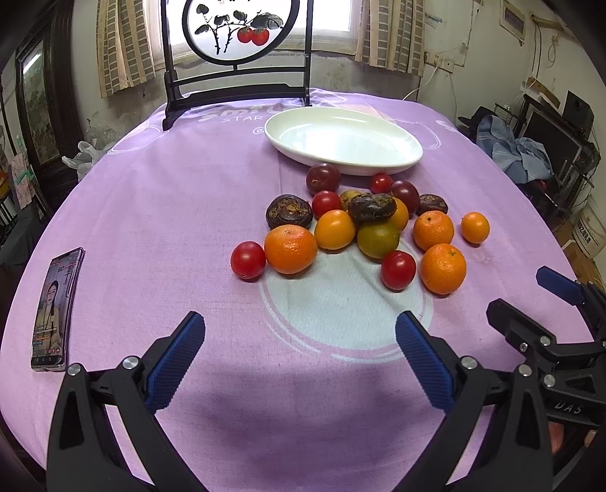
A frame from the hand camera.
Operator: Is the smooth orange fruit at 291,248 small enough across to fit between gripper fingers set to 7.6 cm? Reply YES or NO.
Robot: YES.
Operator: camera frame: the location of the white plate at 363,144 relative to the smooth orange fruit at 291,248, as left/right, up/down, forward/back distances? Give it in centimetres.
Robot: Right: 11.5 cm; up: 17.8 cm; forward: 17.9 cm.
